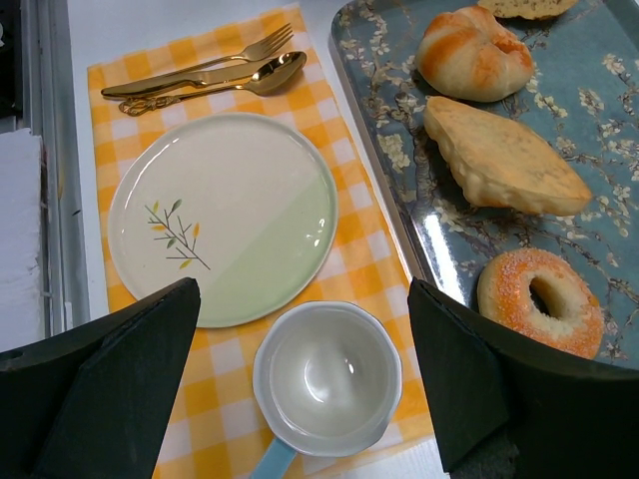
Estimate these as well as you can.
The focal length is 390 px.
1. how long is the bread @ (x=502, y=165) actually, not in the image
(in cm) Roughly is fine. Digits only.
12
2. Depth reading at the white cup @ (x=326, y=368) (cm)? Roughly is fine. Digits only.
25
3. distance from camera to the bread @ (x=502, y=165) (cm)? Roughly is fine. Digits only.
31
